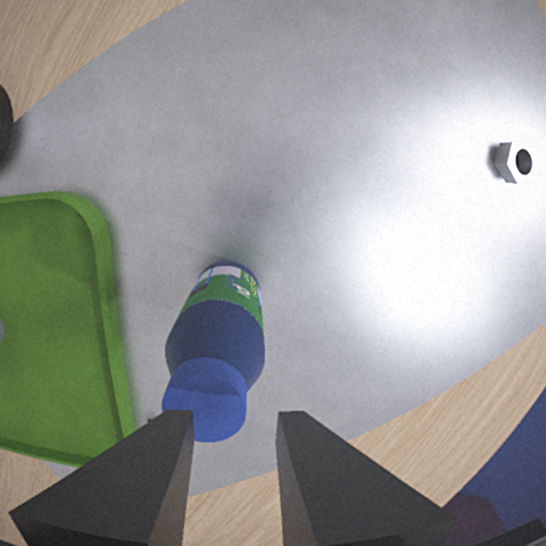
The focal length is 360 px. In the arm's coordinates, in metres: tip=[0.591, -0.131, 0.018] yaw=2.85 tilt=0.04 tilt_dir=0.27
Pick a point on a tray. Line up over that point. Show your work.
Tray: at (38, 311)
Spot straight below the gripper: (237, 393)
Gap right in the image ~ -0.165 m
Gap up in the image ~ -0.028 m (as if seen from straight overhead; perspective puts the point's pixel above the landing spot)
Image right, in the arm's axes = (cos(yaw), sin(yaw)) = (cos(2.85), sin(2.85)) = (-0.958, 0.287)
Image up, in the arm's axes = (-sin(yaw), cos(yaw)) = (-0.287, -0.958)
Move = gap right * image right + gap up * image up = -0.165 * (-0.958, 0.287) + (-0.028) * (-0.287, -0.958) = (0.166, -0.021) m
Goal = tip + move = (0.591, -0.131) + (0.166, -0.021) = (0.757, -0.152) m
Length of the move = sqrt(0.166**2 + (-0.021)**2) = 0.167 m
Lined up before the move (within 0.02 m)? 0.167 >= 0.02, so no
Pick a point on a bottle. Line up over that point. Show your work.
Bottle: at (216, 350)
Spot straight below the gripper: (237, 393)
Gap right in the image ~ -0.009 m
Gap up in the image ~ 0.006 m
Image right, in the arm's axes = (cos(yaw), sin(yaw)) = (cos(2.85), sin(2.85)) = (-0.958, 0.287)
Image up, in the arm's axes = (-sin(yaw), cos(yaw)) = (-0.287, -0.958)
Move = gap right * image right + gap up * image up = -0.009 * (-0.958, 0.287) + 0.006 * (-0.287, -0.958) = (0.007, -0.008) m
Goal = tip + move = (0.591, -0.131) + (0.007, -0.008) = (0.598, -0.139) m
Length of the move = sqrt(0.007**2 + (-0.008)**2) = 0.011 m
Lined up before the move (within 0.02 m)? 0.011 < 0.02, so yes
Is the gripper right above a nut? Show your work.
Nut: at (524, 162)
Spot straight below the gripper: (237, 393)
Gap right in the image ~ 0.220 m
Gap up in the image ~ 0.099 m
Image right, in the arm's axes = (cos(yaw), sin(yaw)) = (cos(2.85), sin(2.85)) = (-0.958, 0.287)
Image up, in the arm's axes = (-sin(yaw), cos(yaw)) = (-0.287, -0.958)
Move = gap right * image right + gap up * image up = 0.220 * (-0.958, 0.287) + 0.099 * (-0.287, -0.958) = (-0.239, -0.032) m
Goal = tip + move = (0.591, -0.131) + (-0.239, -0.032) = (0.352, -0.163) m
Length of the move = sqrt((-0.239)**2 + (-0.032)**2) = 0.241 m
Lined up (within 0.02 m)? 0.241 >= 0.02, so no
